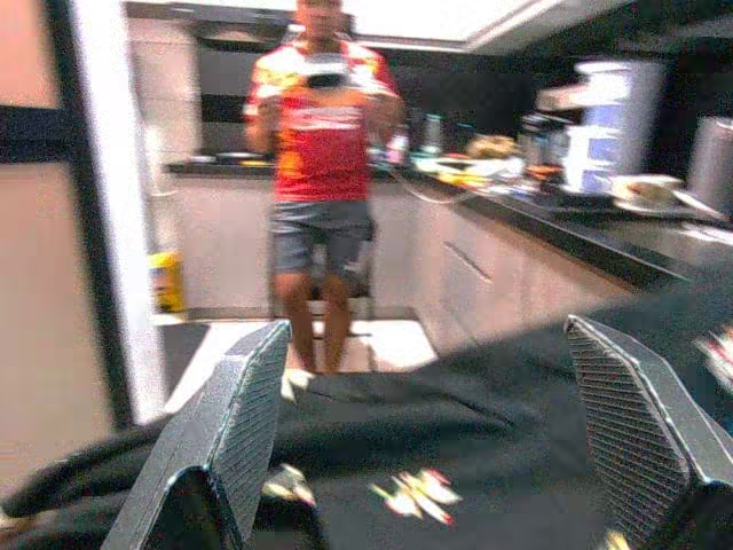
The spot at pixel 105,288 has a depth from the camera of 962 mm.
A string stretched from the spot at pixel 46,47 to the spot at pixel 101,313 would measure 505 mm.
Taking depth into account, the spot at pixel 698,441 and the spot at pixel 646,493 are 13 mm apart.
